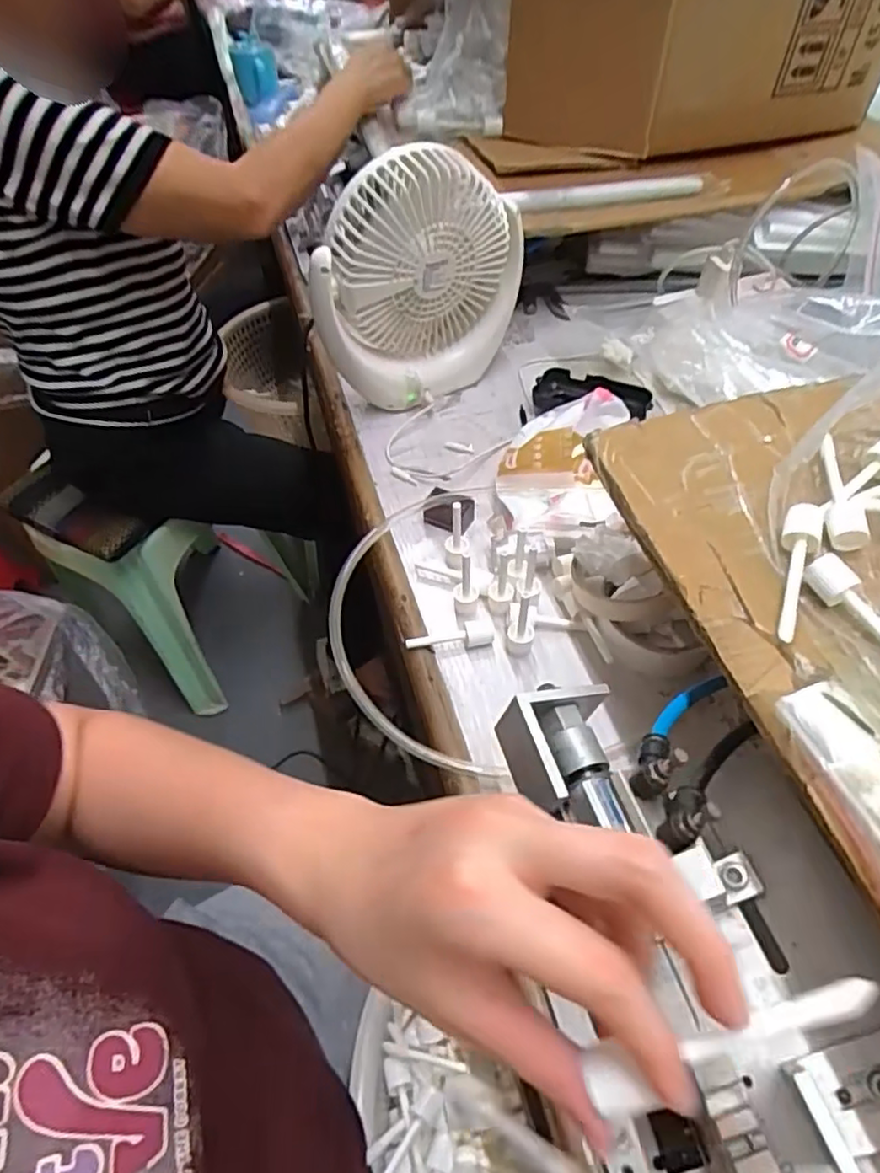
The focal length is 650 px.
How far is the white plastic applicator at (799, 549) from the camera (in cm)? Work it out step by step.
Endpoints: (805, 503), (786, 645)
Real span ≈ 7.4 cm
Apparent span = √((805 - 786)² + (645 - 503)²) = 143 px
Depth = focal length · real span / apparent span = 650 · 7.4 / 143 = 33.6 cm
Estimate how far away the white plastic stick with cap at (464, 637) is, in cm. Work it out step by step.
Endpoints: (405, 641), (495, 632)
Real span ≈ 6.7 cm
Apparent span = √((495 - 405)² + (641 - 632)²) = 90 px
Depth = focal length · real span / apparent span = 650 · 6.7 / 90 = 48.4 cm
